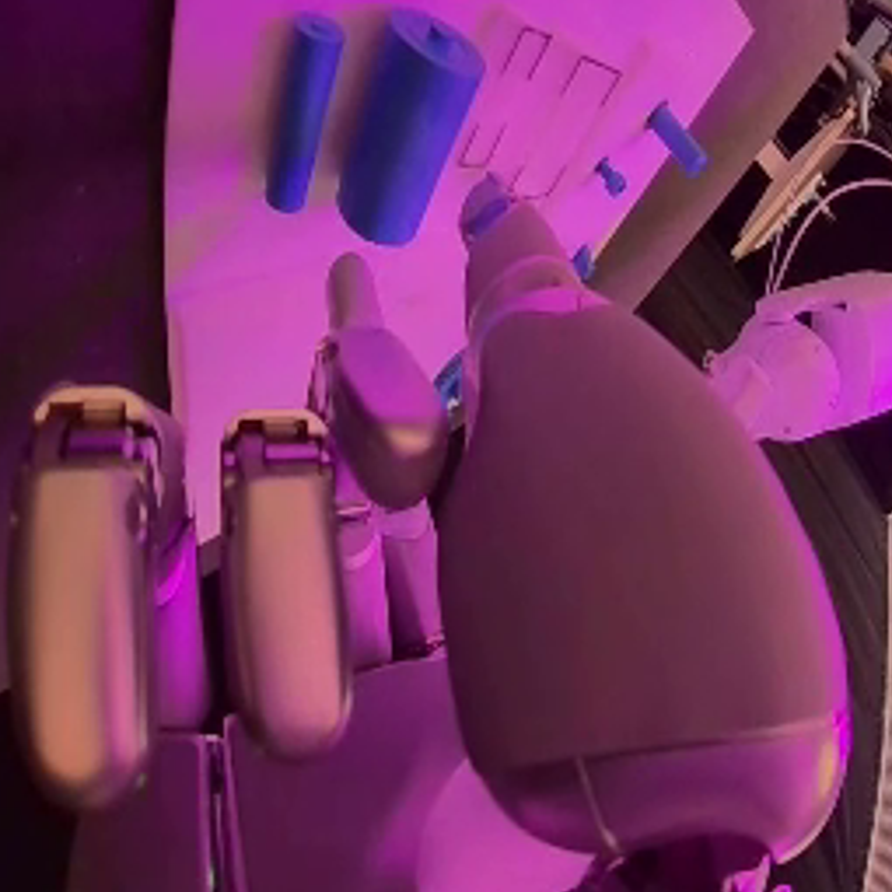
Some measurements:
The z-distance from the camera to the short blue cylinder at (425,75) is 0.12 m.
